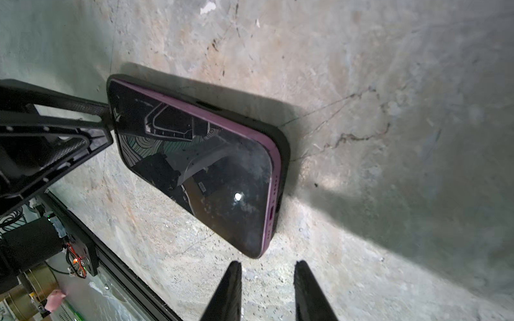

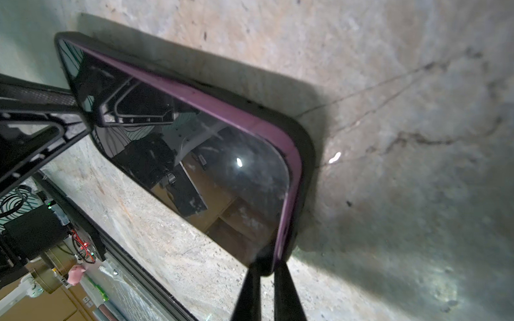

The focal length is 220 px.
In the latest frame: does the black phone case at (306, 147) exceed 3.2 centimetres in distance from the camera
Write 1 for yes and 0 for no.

1

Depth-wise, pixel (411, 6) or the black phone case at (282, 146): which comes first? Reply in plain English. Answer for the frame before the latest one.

That would be pixel (411, 6).

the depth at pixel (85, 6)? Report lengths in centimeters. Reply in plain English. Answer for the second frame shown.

Somewhere near 11.1 centimetres.

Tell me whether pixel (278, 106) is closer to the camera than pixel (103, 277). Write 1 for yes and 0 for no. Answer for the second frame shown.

1

